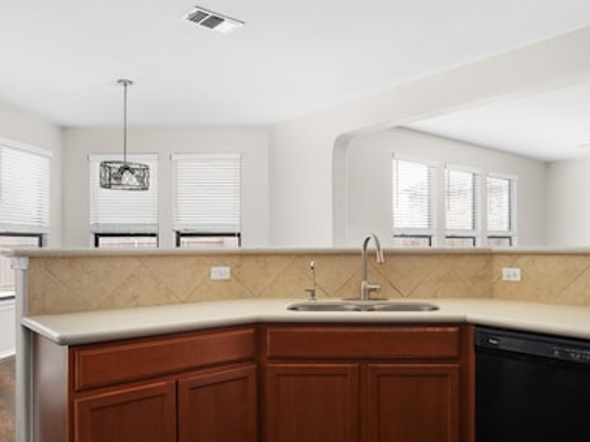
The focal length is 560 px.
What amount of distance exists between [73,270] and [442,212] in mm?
5689

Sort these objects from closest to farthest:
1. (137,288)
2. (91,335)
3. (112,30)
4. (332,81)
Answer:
(91,335)
(137,288)
(112,30)
(332,81)

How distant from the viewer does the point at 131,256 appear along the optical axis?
282 cm

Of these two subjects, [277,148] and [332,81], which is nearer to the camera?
[332,81]

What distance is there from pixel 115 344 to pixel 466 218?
6644 mm

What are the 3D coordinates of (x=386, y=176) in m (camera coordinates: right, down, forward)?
(1.14, -0.54, 6.83)

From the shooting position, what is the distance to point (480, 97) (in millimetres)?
4301

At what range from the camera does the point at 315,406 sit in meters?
2.37

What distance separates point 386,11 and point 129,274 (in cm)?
221

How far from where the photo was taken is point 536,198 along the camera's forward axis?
357 inches

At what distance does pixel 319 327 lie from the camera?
237 cm

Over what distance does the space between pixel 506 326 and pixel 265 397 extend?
41.8 inches

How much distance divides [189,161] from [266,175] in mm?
952

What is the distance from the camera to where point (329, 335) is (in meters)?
2.36

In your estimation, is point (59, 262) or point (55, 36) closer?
point (59, 262)

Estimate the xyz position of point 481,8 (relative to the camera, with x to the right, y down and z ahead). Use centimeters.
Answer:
(115, -131, 342)

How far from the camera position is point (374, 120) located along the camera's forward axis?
531cm

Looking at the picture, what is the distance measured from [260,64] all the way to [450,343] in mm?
3108

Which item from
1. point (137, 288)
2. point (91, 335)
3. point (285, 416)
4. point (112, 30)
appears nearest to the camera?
point (91, 335)

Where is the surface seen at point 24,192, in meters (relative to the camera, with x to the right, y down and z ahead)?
(-2.83, -0.29, 6.41)

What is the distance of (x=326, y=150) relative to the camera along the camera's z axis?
19.5 feet

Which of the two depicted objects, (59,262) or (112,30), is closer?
(59,262)

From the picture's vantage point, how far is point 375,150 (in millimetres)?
6726
